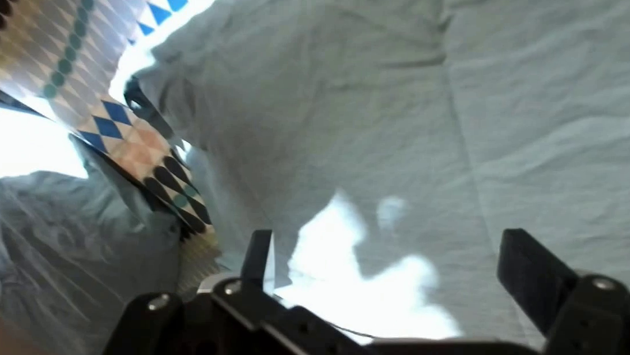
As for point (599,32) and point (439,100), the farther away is point (439,100).
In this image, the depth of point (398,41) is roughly 20.8 cm.
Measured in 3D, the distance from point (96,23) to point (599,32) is 40.9 cm.
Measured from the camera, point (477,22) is 18.9 cm away.
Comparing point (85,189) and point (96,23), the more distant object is point (85,189).
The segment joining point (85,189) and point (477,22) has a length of 44.6 cm.
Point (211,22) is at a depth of 29.2 cm.
